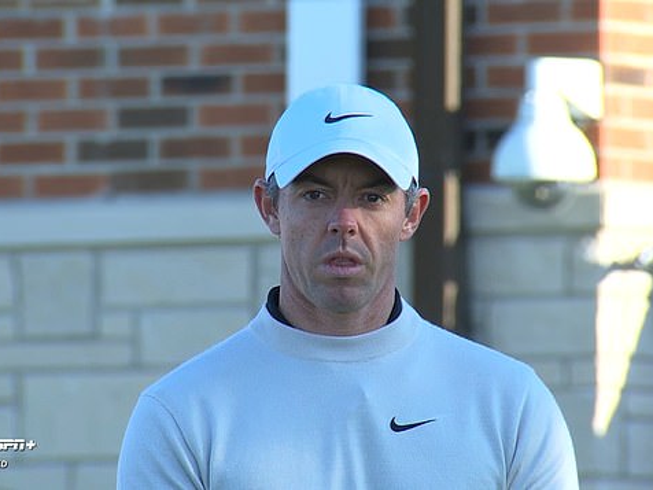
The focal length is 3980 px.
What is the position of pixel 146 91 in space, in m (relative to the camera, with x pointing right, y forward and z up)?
(-0.58, 12.81, 0.49)

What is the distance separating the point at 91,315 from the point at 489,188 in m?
1.37

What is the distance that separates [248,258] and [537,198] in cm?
101

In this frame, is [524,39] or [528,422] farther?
[524,39]

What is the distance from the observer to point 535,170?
1167 centimetres

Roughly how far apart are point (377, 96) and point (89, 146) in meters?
6.15

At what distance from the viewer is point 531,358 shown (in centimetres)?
1206

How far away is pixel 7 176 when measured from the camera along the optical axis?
509 inches

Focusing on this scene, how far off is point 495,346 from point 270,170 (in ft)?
18.7

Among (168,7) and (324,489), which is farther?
(168,7)

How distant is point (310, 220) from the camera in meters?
6.34

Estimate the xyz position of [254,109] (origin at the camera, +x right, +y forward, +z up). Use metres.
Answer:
(-0.23, 12.66, 0.43)

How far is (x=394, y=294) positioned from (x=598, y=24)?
5.58 metres

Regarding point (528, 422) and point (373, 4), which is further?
point (373, 4)

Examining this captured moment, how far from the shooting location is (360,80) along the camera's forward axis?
12437mm

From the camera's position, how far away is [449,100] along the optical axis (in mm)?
12218

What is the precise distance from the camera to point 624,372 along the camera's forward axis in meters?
12.0

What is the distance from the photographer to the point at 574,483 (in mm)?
6468

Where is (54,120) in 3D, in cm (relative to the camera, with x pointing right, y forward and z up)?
(-88, 1289, 40)

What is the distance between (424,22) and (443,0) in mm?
126

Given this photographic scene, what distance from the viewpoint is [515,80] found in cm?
1226
